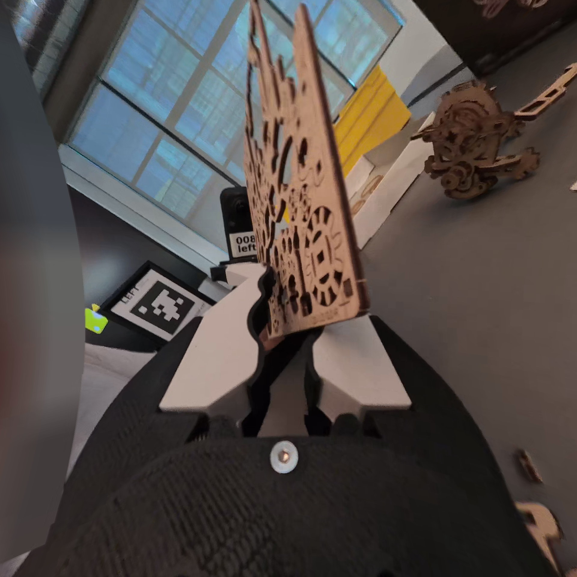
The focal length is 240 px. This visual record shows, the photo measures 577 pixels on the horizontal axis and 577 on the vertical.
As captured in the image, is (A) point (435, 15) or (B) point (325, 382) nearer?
(B) point (325, 382)

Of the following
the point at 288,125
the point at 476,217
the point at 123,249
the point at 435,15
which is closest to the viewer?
the point at 288,125

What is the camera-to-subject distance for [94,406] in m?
0.280

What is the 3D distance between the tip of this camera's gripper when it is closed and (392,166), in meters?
0.217

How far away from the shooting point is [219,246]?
287.9 cm

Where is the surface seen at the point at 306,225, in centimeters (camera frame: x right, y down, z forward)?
(0.7, -2.3, 8.8)

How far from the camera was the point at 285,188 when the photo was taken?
0.370 ft

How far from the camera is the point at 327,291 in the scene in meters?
0.076

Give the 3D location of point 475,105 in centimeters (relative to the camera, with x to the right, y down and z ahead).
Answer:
(11.5, -11.2, 14.8)

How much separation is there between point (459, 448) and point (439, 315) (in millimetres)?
117

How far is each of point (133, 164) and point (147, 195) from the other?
1.025 feet

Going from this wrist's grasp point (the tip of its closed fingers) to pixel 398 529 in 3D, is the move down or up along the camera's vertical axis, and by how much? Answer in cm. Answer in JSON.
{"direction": "down", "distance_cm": 5.4}

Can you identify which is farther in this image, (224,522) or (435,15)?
(435,15)

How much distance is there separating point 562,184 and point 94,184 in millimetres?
3340

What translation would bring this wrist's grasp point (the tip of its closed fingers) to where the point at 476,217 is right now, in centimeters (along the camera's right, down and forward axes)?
(13.7, -3.8, 2.2)

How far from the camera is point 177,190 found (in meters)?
2.684

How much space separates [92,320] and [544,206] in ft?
6.055

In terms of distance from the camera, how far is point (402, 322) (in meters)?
0.177

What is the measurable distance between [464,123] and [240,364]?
19.7 centimetres

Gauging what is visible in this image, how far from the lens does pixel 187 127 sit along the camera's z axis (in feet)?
8.286

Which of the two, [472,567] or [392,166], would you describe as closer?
[472,567]

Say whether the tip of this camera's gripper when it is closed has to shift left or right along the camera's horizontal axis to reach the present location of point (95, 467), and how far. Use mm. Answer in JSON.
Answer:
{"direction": "left", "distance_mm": 40}

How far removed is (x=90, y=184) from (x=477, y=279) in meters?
3.304

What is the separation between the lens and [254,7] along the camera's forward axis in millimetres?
120

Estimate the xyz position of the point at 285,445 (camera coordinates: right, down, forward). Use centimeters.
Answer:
(-0.1, 3.4, 5.2)

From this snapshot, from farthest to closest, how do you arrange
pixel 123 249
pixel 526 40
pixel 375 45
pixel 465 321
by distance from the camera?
pixel 375 45 > pixel 123 249 > pixel 526 40 > pixel 465 321

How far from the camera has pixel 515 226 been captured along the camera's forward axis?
14.6 centimetres
